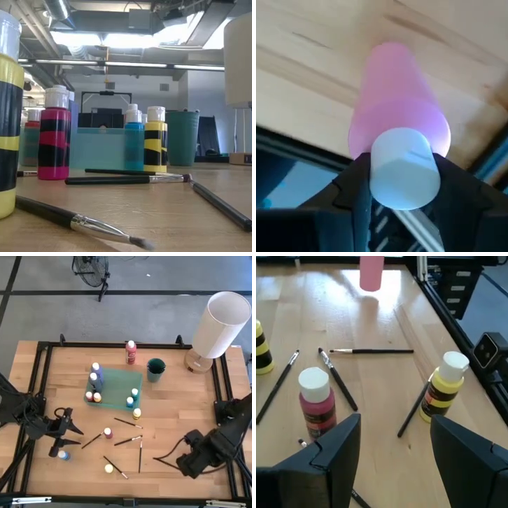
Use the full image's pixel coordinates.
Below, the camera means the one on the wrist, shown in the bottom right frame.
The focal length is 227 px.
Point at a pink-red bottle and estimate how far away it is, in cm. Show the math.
Position in the image: (316, 399)
Endpoints: (300, 407), (334, 397)
Apparent size = sqrt((334 - 300)**2 + (407 - 397)**2) = 35 px
Actual size ~ 3.2 cm
Depth = focal length * actual size / apparent size = 227 * 3.2 / 35 = 20.8 cm
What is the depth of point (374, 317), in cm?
45.4
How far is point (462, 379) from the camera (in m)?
0.24
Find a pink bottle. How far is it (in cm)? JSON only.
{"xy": [372, 273], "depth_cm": 48.8}
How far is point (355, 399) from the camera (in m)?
0.32
